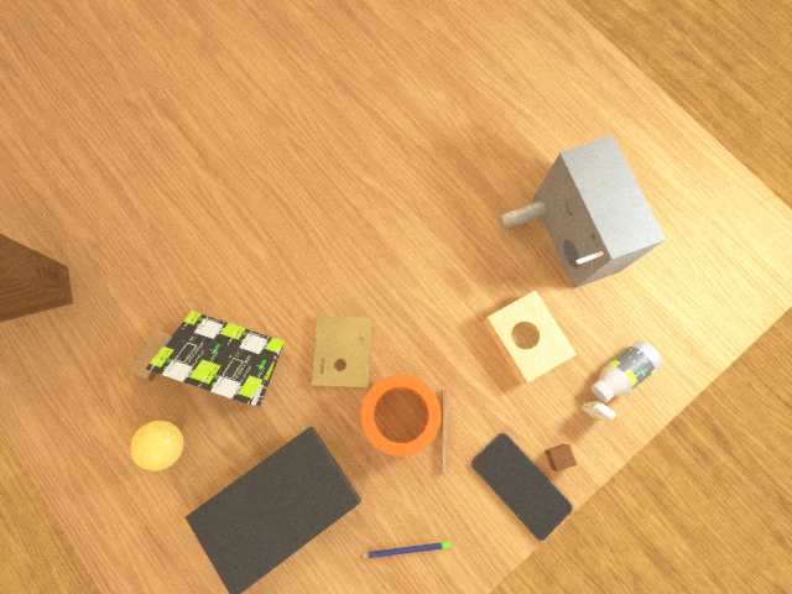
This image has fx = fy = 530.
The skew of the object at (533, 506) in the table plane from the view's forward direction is 43°.
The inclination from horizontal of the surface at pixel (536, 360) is 0°.
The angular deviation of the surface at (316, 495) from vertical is 90°.
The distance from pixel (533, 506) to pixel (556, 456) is 78 millimeters.
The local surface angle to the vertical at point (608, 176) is 90°.
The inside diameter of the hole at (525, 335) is 42 millimeters.
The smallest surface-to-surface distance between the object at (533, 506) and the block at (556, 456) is 13 millimeters.
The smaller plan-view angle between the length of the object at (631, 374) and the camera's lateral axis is 37°.
